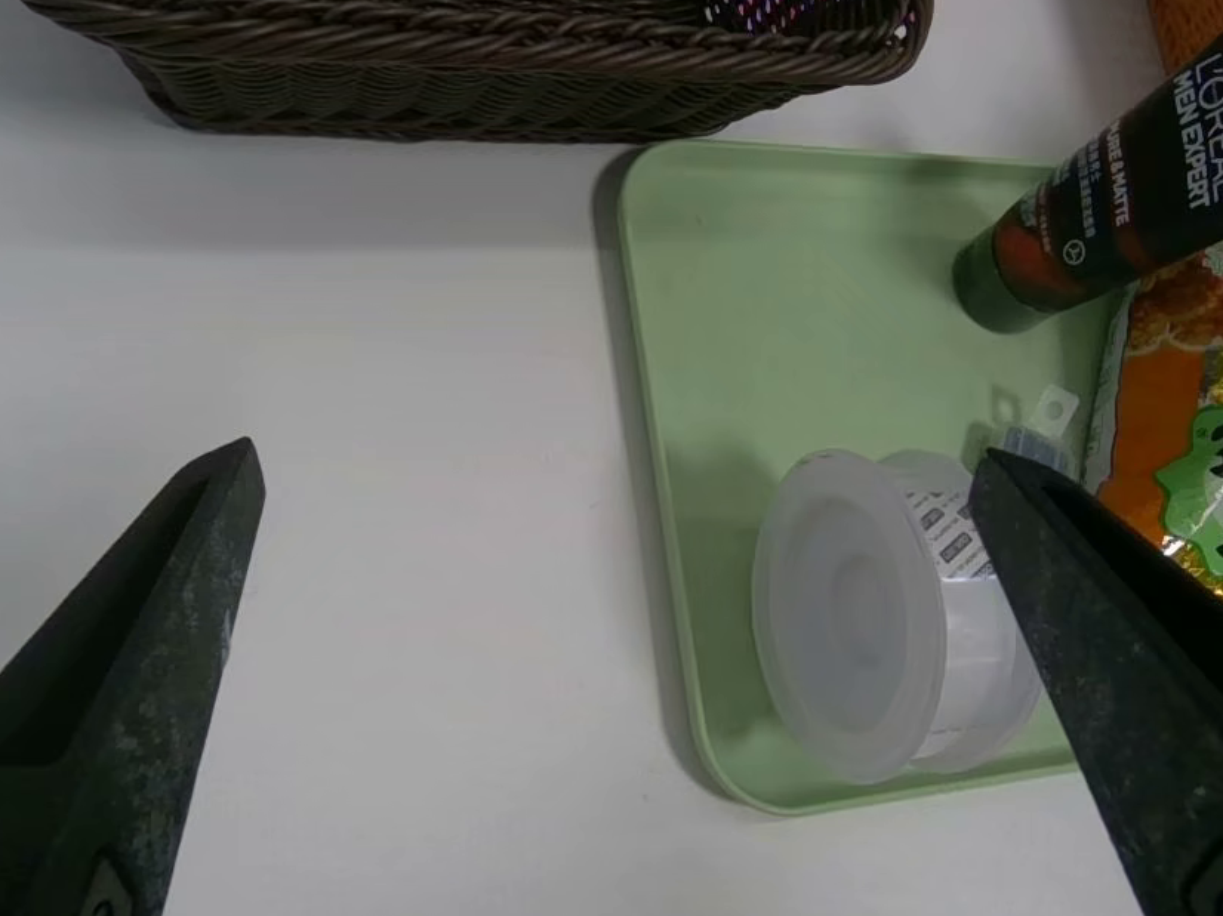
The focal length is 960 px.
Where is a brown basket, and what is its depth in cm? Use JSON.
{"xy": [413, 52], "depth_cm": 27.6}
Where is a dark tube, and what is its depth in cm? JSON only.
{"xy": [1170, 182], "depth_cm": 33.2}
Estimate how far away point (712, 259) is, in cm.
39.8
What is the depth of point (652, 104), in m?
0.358
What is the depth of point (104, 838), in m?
0.075
